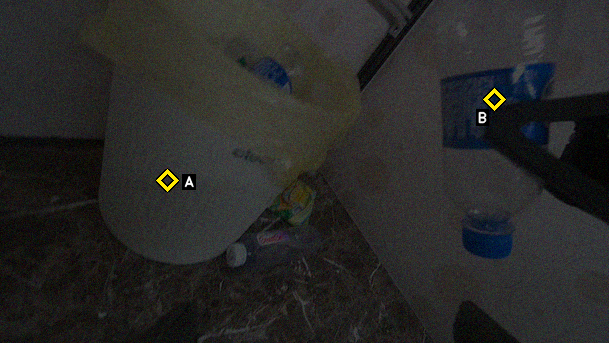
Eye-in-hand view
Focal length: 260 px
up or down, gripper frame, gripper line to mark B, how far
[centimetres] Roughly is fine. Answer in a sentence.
In the tool frame, the up-or-down offset from the tool line to mark B is 6 cm up.
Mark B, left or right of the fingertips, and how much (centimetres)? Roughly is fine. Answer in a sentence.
The lateral shift required before the jaws line up with mark B is 10 cm to the right.
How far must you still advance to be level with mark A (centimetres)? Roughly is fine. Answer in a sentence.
Ignoring sideways offset, mark A is ahead of the fingertips along the gripper's axis by 17 cm.
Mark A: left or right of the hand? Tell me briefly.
Mark A is positioned to the gripper's left.
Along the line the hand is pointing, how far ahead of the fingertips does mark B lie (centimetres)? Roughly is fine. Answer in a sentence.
Only counting the approach direction, mark B is forward of the fingertip plane by 8 cm.
